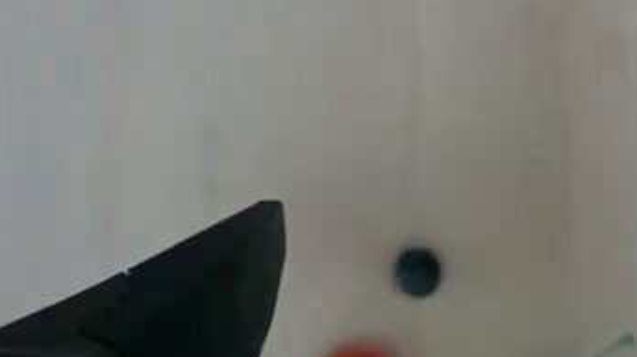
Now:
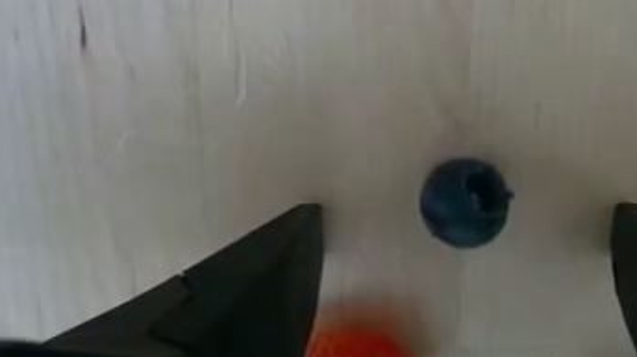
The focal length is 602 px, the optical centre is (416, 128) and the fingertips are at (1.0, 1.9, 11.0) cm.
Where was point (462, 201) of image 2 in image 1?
[416, 269]
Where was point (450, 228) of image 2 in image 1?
[409, 286]
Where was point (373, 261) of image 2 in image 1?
[363, 313]
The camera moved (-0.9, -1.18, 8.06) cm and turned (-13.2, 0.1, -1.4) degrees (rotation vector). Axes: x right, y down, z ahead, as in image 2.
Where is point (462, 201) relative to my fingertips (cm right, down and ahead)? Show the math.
In image 1: (416, 269)
Lens distortion: small
Without the rotation = (416, 269) rotated by (13.2, -0.1, 1.4) degrees = (413, 128)
Disparity in y = 128 - 201 = -73 px
Pixels from centre = 128 - 128 = 0 px
Depth = (focal length × move down - pixels from centre × move ahead) / disparity = (602 × (-1.18) - 0 × 8.06) / (-73) = (-710.36 - 0) / (-73) = -710.36 / (-73) = 9.7 cm
Right of the camera = (x - centre x) × depth / focal length = (462 - 416) × 9.7 / 602 = 0.7 cm
Down from the camera = (y - centre y) × depth / focal length = (201 - 128) × 9.7 / 602 = 1.2 cm
From the fingertips = (right, down, depth) - fingertips = (0.7, 1.2, 9.7) - (1.0, 1.9, 11.0) = (-0.3, -0.7, -1.3) cm
Would closing now pinch that exact spot? maybe
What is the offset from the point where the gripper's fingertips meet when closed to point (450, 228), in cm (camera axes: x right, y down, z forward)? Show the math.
In image 1: (409, 286)
Lens distortion: small
Without the rotation = (409, 286) rotated by (13.2, -0.1, 1.4) degrees = (406, 144)
Disparity in y = 144 - 228 = -84 px
Pixels from centre = 144 - 128 = 16 px
Depth = (focal length × move down - pixels from centre × move ahead) / disparity = (602 × (-1.18) - 16 × 8.06) / (-84) = (-710.36 - 128.96) / (-84) = -839.32 / (-84) = 10.0 cm
Right of the camera = (x - centre x) × depth / focal length = (450 - 416) × 10.0 / 602 = 0.6 cm
Down from the camera = (y - centre y) × depth / focal length = (228 - 128) × 10.0 / 602 = 1.7 cm
From the fingertips = (right, down, depth) - fingertips = (0.6, 1.7, 10.0) - (1.0, 1.9, 11.0) = (-0.4, -0.2, -1.0) cm
Would closing now pinch that exact spot? yes
